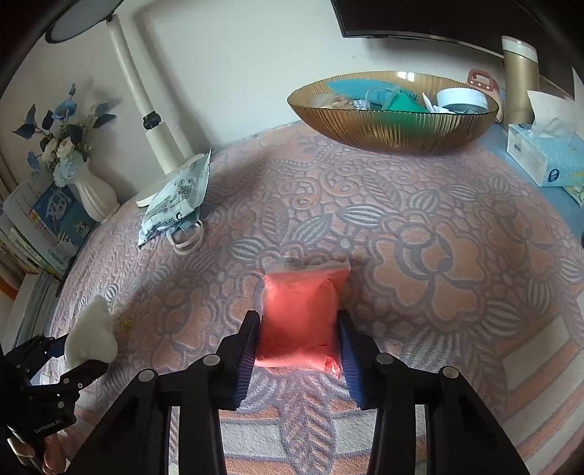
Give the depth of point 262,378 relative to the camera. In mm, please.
114 mm

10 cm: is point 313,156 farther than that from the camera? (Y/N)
Y

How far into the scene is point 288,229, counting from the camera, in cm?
18.2 cm

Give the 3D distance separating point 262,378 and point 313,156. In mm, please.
235 mm

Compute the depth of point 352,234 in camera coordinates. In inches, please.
6.3 in

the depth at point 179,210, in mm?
201 mm

